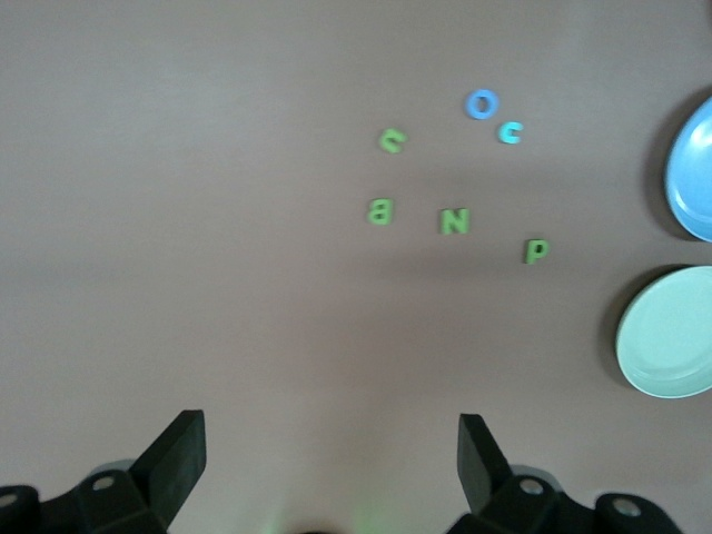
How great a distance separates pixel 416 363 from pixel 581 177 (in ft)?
1.06

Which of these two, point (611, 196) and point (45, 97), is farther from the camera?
point (611, 196)

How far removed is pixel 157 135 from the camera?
0.50m

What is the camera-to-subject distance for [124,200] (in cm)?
51.5

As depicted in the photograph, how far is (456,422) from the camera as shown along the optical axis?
25.01 inches

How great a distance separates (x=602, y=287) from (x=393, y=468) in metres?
0.40

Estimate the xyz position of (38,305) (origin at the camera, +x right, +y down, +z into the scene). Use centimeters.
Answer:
(-41.0, 4.3, 54.6)

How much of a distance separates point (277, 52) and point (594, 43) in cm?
36.6

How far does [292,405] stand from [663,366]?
53.8 cm

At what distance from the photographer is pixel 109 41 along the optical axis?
465 mm

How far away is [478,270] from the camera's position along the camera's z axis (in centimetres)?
56.9

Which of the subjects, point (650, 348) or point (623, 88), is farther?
point (650, 348)

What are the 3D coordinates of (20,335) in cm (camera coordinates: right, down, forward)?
(-44.1, 8.3, 55.6)

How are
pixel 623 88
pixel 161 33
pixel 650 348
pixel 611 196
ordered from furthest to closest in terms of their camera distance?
pixel 650 348 → pixel 611 196 → pixel 623 88 → pixel 161 33

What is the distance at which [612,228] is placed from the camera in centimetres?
56.3

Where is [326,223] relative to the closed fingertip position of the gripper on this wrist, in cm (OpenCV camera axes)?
(-3.1, -12.3, 37.4)

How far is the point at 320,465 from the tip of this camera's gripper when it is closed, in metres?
0.53

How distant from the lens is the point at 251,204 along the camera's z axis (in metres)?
0.53

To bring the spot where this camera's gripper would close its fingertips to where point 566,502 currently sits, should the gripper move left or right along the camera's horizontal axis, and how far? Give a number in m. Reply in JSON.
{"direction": "right", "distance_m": 0.061}

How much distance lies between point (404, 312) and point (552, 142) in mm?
281

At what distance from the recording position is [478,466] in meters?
0.12

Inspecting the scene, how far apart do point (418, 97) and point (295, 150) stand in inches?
6.20

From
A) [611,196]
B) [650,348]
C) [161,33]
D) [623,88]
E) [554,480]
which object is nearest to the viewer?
[161,33]

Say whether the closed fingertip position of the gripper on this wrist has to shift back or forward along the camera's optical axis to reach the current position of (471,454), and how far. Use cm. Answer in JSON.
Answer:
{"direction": "back", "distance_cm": 3.1}

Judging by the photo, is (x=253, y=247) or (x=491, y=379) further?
(x=491, y=379)

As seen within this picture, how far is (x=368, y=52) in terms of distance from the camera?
48.4 cm

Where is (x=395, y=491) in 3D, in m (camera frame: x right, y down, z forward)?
(0.056, 0.340, 0.665)
